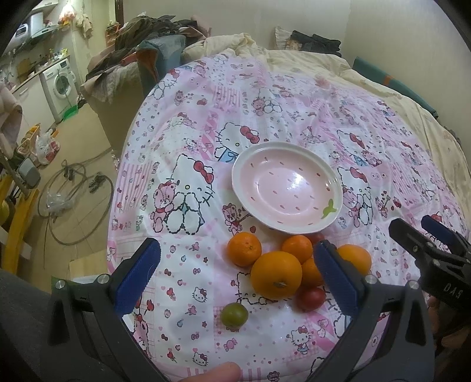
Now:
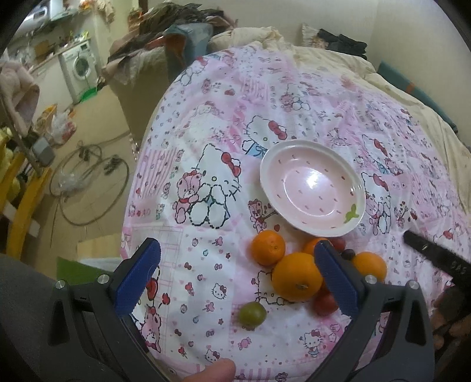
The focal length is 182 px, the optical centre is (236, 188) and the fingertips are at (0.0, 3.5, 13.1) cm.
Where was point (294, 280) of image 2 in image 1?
[273, 278]
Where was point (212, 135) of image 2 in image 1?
[185, 146]
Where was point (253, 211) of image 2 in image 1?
[227, 215]
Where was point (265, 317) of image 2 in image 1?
[247, 317]
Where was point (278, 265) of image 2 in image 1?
[255, 265]
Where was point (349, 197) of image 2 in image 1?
[326, 192]
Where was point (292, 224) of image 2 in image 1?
[267, 224]
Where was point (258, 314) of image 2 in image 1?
[239, 314]
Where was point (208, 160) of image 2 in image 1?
[181, 169]
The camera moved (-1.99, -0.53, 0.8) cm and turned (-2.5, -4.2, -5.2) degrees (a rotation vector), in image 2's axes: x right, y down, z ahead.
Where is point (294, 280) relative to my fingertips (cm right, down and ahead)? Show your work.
In image 1: (273, 278)
Lens distortion: too large to triangulate
Estimated depth ≈ 16.9 cm
Right of the camera ≈ 6.2 cm
Down from the camera ≈ 9.7 cm
Offset = (right, down, depth) − fingertips = (6.2, 9.7, 16.9) − (0.0, 3.5, 13.1) = (6.2, 6.2, 3.8) cm
Would closing now pinch that exact spot? no
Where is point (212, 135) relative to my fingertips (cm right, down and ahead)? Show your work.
In image 1: (185, 146)
Lens distortion: small
Corrected for the turn = (185, 146) rotated by (2.5, 4.2, 5.2) degrees = (203, 134)
Parallax in x = 203 − 212 = -9 px, too small to triangulate
Estimated depth ≈ 30.3 cm
Right of the camera ≈ -4.1 cm
Down from the camera ≈ -9.2 cm
Offset = (right, down, depth) − fingertips = (-4.1, -9.2, 30.3) − (0.0, 3.5, 13.1) = (-4.1, -12.7, 17.2) cm
Would closing now pinch that exact spot? no
